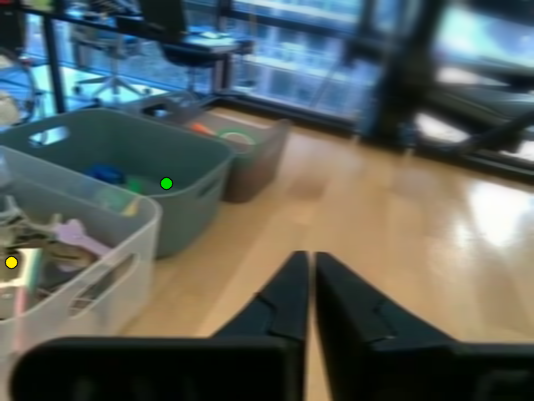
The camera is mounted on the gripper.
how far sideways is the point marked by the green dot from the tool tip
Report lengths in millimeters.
left by 144

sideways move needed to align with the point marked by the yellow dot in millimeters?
left by 207

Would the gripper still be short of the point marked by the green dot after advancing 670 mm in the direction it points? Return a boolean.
false

